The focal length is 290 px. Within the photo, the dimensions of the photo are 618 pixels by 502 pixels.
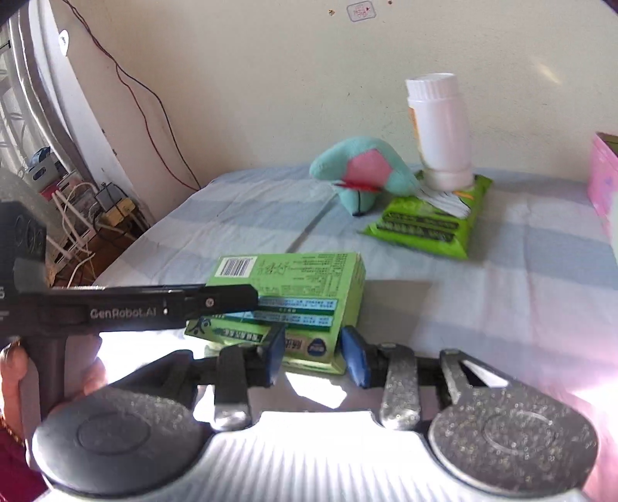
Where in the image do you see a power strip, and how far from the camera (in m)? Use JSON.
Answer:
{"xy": [115, 211], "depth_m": 0.577}

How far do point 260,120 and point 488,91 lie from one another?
0.358 m

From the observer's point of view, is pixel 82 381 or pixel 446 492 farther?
pixel 82 381

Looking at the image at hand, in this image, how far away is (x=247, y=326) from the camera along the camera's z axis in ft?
0.530

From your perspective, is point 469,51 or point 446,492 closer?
point 446,492

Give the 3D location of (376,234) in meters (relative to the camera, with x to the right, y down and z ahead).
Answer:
(0.057, -0.030, 0.263)

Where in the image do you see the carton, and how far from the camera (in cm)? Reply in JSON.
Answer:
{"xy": [293, 285], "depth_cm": 16.8}

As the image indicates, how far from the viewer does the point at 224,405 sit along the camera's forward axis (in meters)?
0.063

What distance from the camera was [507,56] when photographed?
189 millimetres

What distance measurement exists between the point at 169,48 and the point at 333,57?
1.213 ft

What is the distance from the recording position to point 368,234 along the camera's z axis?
27.7 cm

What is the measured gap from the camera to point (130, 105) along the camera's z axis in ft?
1.665

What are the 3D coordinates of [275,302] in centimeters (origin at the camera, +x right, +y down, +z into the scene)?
(-2.3, 2.0, 16.5)

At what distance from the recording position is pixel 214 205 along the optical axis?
19.19 inches

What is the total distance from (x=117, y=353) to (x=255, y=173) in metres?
0.411

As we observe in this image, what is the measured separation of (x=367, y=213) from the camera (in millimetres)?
311

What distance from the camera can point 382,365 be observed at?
9.8 cm

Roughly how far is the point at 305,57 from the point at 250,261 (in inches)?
12.15

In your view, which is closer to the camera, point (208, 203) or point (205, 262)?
point (205, 262)
